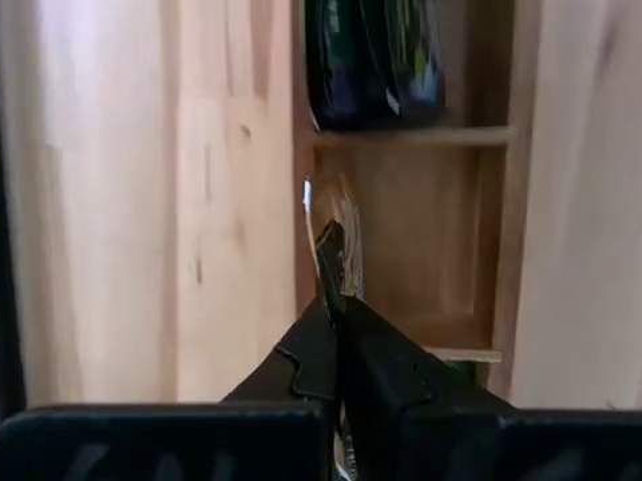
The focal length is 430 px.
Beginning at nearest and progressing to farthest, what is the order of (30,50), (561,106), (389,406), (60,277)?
(389,406), (561,106), (30,50), (60,277)

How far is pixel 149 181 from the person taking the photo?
0.693 ft

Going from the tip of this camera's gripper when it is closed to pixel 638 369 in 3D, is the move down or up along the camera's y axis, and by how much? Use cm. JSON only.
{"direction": "down", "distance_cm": 3.7}

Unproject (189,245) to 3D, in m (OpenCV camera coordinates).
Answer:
(-0.066, 0.002, 0.215)

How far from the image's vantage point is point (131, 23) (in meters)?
0.198

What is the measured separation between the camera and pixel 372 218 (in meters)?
0.196

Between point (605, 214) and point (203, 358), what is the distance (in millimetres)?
200

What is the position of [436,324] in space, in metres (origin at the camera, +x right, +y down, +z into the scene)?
(0.053, 0.038, 0.200)

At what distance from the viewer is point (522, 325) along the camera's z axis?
19.9 cm

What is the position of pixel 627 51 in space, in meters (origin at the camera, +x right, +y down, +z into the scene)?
(0.120, -0.074, 0.174)

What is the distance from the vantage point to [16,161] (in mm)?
218

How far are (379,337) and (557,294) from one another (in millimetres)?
148

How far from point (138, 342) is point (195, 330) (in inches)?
1.37

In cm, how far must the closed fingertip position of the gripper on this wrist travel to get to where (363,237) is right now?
9.1

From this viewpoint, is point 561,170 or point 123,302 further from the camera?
point 123,302

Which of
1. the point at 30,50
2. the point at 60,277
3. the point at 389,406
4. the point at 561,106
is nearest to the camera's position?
the point at 389,406

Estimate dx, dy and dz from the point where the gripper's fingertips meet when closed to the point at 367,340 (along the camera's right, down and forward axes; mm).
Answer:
(2, -2, -30)

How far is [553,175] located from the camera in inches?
7.32

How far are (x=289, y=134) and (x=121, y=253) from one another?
0.107 m

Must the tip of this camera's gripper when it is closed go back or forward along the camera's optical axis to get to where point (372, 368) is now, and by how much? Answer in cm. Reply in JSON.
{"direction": "back", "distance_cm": 3.8}

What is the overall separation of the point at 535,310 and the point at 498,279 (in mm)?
23

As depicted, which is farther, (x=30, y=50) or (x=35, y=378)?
(x=35, y=378)

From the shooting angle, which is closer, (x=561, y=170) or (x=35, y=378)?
(x=561, y=170)

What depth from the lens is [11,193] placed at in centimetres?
22.1

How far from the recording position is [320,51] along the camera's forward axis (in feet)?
0.366

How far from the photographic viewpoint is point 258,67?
195 mm

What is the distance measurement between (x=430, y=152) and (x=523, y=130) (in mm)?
39
